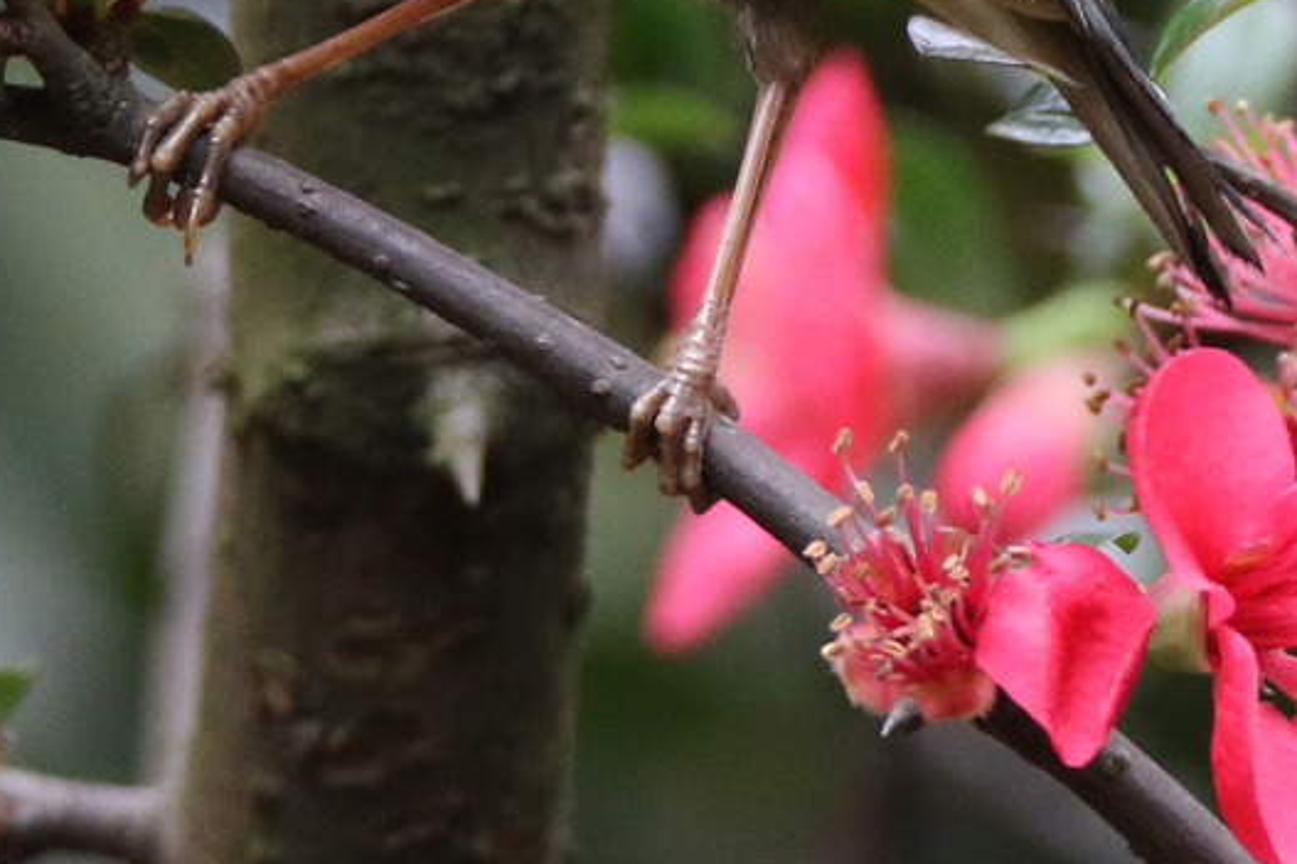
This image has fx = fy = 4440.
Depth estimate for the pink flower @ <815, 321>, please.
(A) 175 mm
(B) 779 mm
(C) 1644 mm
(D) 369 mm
(D) 369 mm
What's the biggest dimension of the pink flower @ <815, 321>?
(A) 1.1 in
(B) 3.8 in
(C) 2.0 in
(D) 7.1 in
(C) 2.0 in
